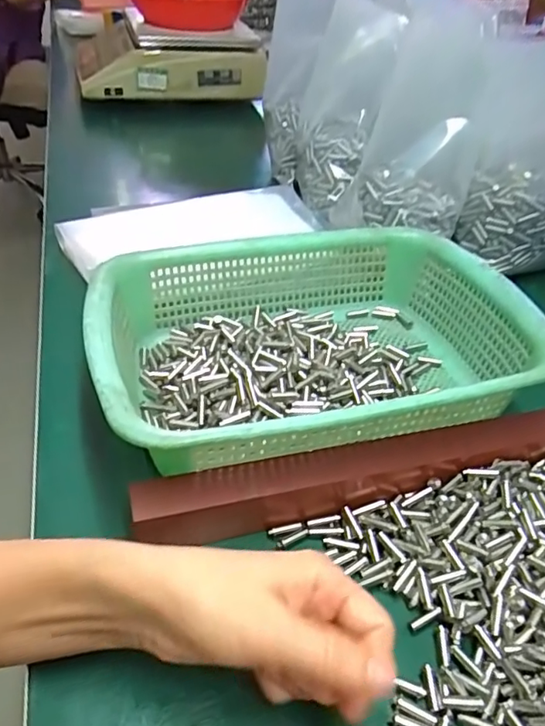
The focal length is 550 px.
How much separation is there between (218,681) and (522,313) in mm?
302

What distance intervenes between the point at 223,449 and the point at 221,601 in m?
0.104

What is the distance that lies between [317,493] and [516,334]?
0.181 m

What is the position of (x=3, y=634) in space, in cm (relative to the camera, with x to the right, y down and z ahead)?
(-12.0, 12.1, 24.0)

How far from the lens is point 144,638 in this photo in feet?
0.765

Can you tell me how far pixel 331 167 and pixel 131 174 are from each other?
55.7 cm

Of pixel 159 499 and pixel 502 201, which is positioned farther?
pixel 502 201

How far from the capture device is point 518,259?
568 millimetres

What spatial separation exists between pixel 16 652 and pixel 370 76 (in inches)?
24.00

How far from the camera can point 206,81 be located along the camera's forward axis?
965mm

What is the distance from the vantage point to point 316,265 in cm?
48.2

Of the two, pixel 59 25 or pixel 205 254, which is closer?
pixel 205 254

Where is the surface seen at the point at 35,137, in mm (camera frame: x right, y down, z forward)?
(-928, -883, 2216)

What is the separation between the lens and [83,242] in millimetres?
574

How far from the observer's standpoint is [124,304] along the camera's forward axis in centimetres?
42.8

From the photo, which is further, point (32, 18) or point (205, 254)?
point (32, 18)

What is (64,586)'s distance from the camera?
233mm

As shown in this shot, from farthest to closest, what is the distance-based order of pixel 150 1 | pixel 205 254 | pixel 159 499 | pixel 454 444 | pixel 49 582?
pixel 150 1 > pixel 205 254 > pixel 454 444 > pixel 159 499 > pixel 49 582

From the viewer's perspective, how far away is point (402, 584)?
0.297 metres

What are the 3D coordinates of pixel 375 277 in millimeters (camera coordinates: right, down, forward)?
(93, -76, 499)

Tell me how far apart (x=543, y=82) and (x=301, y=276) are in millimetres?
279

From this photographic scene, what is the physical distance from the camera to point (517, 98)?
51.4cm

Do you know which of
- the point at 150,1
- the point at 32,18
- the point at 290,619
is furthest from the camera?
the point at 32,18
